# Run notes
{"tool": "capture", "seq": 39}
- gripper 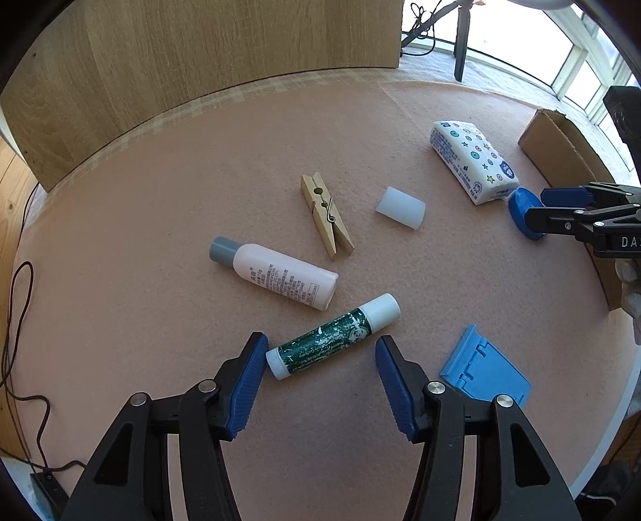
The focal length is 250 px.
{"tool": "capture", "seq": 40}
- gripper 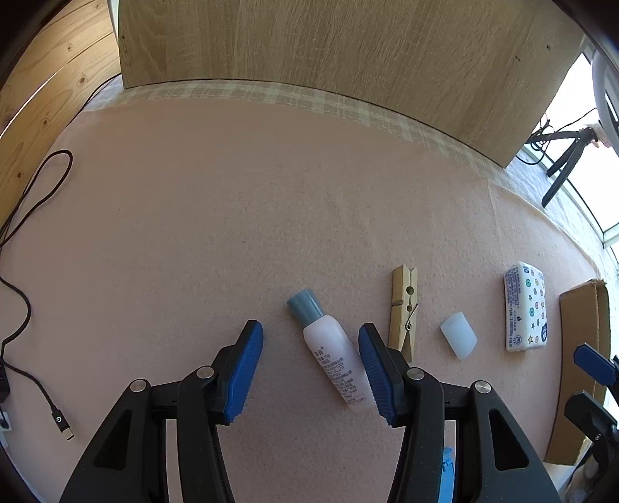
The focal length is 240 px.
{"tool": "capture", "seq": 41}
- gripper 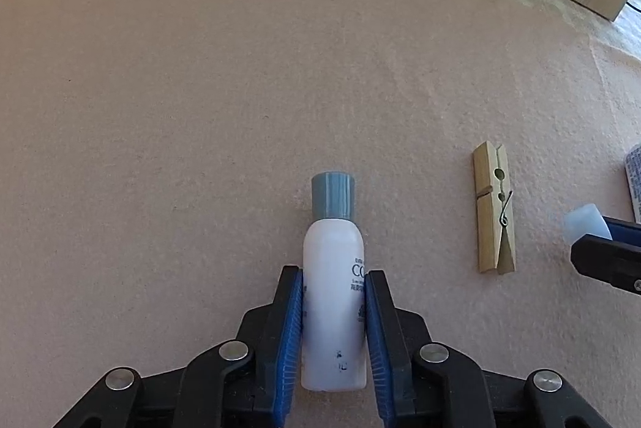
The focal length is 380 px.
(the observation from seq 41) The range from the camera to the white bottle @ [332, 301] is 0.108 m.
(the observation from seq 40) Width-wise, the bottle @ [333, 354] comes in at 0.020 m.
